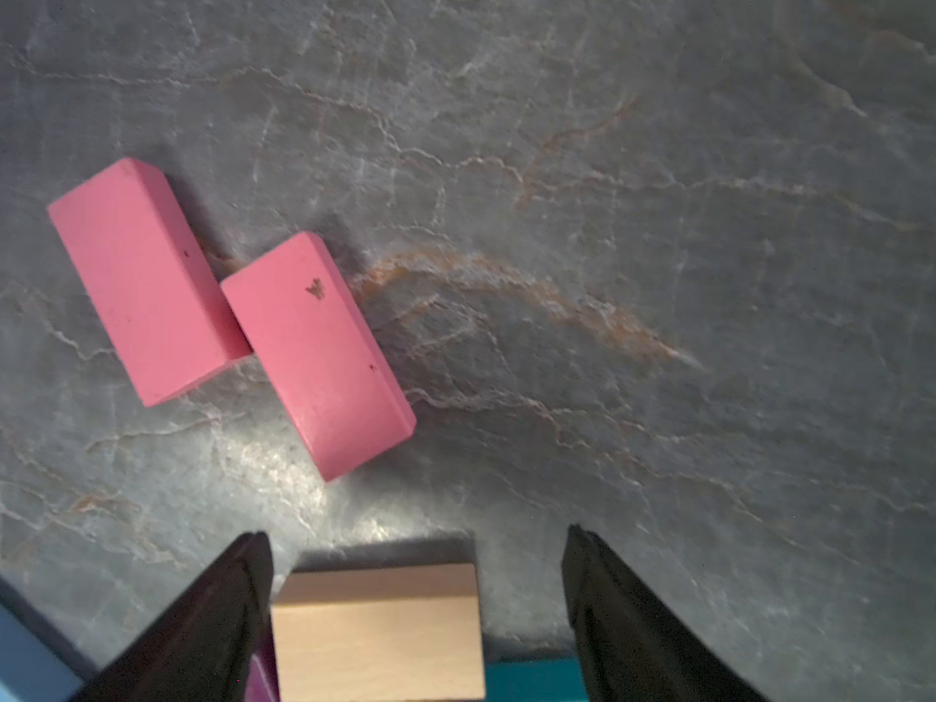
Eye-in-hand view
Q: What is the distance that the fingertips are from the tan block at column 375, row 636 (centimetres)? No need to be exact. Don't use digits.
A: Four centimetres
